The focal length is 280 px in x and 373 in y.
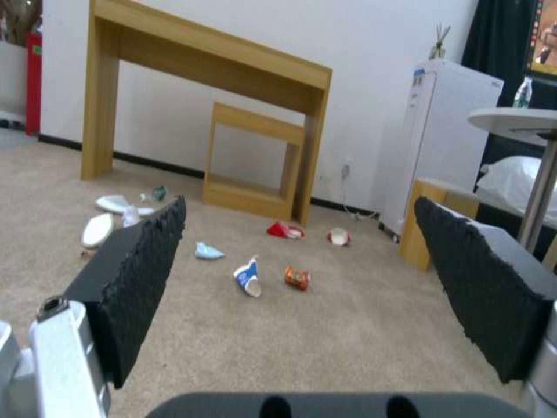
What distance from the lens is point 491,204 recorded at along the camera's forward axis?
8.336ft

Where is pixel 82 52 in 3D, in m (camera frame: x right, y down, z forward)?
(-1.398, -0.828, 1.957)

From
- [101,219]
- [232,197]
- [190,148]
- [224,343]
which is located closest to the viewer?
[224,343]

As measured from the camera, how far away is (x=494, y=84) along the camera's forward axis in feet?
6.347

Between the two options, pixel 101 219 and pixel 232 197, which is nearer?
pixel 101 219

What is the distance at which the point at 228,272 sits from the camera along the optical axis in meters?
1.069

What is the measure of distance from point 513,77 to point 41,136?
403.9 cm

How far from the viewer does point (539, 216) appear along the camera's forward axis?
133.2 cm

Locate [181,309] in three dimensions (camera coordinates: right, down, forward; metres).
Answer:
(-0.286, 0.224, 0.812)

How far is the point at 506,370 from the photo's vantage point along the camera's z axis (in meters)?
0.082

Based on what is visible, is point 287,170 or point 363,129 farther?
point 363,129

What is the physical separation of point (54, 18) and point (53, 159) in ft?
2.534

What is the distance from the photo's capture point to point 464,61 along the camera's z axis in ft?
8.208

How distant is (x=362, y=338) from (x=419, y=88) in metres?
1.638

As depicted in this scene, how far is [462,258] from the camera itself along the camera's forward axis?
96mm

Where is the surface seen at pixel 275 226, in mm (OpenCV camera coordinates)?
(-16, 77, 1524)

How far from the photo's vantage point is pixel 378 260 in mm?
1630

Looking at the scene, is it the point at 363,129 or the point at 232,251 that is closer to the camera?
the point at 232,251

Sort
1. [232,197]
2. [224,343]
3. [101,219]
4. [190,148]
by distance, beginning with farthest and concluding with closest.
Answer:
[190,148] → [232,197] → [101,219] → [224,343]

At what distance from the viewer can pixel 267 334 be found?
2.677 ft

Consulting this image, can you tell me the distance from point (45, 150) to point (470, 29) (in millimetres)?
3478

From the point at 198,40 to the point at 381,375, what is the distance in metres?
1.486

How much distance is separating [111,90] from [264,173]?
1.156 m
